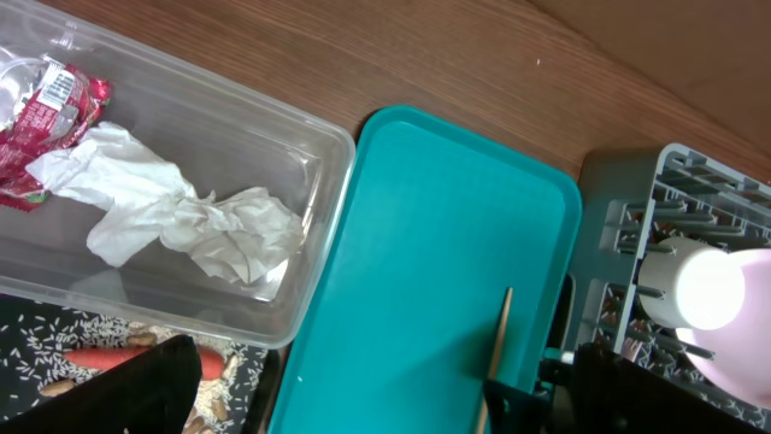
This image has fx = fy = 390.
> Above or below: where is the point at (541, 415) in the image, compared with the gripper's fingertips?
Below.
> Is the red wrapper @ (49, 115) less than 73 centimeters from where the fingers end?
Yes.
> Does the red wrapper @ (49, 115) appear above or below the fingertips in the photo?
Above.
